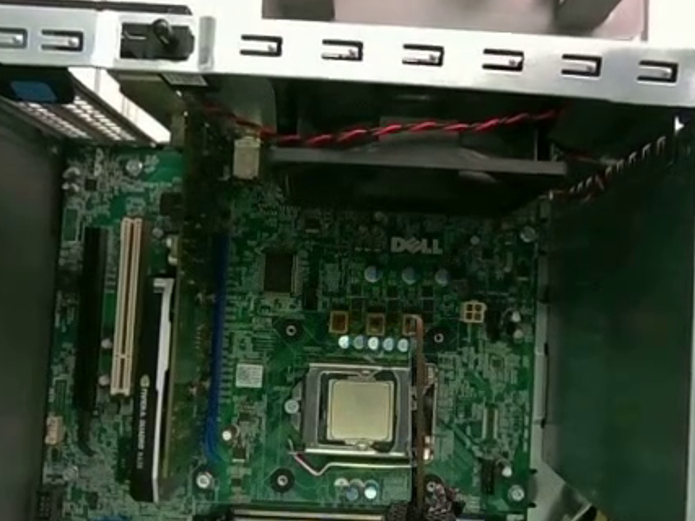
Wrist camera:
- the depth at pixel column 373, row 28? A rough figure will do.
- It's about 18 centimetres away.
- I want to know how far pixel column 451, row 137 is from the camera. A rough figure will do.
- 19 centimetres or so.
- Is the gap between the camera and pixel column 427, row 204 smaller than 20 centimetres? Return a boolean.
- False
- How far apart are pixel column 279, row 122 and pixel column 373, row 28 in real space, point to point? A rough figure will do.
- About 4 centimetres apart.
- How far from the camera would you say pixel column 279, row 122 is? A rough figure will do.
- 20 centimetres, roughly.
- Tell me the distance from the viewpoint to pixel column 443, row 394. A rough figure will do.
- I'd estimate 32 centimetres.
